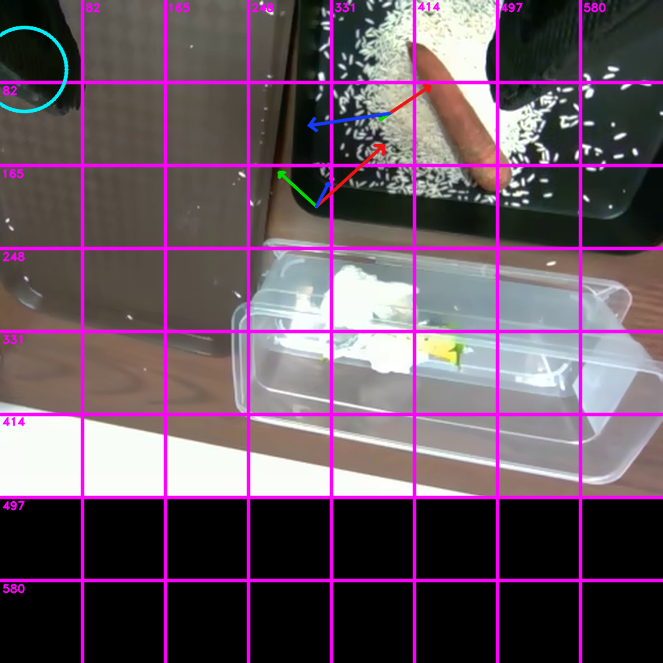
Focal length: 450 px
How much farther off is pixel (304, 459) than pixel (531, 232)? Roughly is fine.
Approx. 9 inches
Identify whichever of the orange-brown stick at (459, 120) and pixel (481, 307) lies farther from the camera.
Pixel (481, 307)
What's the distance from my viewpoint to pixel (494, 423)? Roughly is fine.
Approx. 17 inches
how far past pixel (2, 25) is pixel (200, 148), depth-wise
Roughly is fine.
Approx. 12 inches
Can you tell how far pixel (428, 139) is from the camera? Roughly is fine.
Approx. 14 inches
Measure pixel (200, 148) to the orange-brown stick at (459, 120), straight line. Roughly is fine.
Approx. 8 inches
